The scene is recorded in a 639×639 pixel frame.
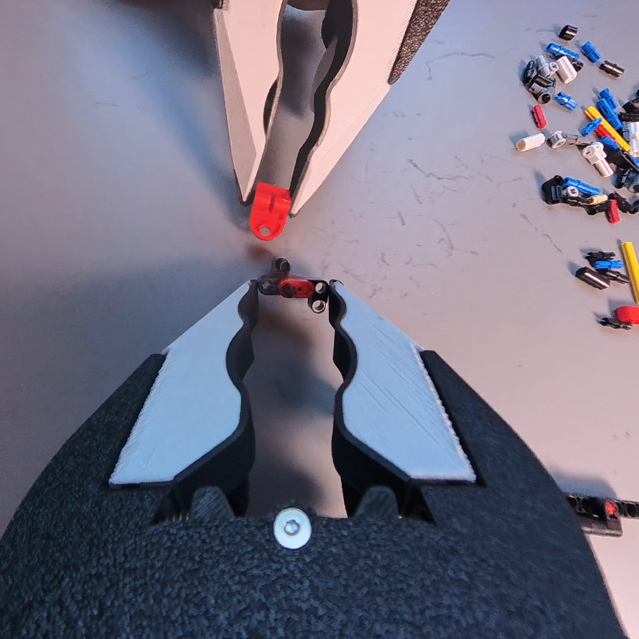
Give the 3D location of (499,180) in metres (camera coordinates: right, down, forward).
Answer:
(0.109, -0.086, 0.210)

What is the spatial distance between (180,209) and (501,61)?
0.800 feet

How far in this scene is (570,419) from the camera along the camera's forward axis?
183mm

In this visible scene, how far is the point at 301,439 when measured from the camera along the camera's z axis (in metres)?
0.146

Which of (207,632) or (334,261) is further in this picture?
(334,261)

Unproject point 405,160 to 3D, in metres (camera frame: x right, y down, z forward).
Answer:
(0.049, -0.095, 0.197)

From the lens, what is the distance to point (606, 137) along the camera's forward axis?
0.234 m

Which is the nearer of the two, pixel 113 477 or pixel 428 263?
pixel 113 477

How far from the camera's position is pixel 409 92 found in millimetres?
210

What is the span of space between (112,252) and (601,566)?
0.899 ft

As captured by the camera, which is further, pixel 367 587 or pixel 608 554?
pixel 608 554

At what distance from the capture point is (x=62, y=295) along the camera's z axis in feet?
0.441

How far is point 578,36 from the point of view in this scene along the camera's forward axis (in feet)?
0.859

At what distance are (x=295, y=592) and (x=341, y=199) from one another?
171mm

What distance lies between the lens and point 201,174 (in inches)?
6.42

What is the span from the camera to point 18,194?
0.139 metres

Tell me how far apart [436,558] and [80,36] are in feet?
0.859

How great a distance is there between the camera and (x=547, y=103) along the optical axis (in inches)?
9.29

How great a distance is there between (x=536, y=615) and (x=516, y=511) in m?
0.017

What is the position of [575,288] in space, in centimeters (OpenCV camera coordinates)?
(14.9, -1.9, 20.4)

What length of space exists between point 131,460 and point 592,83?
0.362 metres
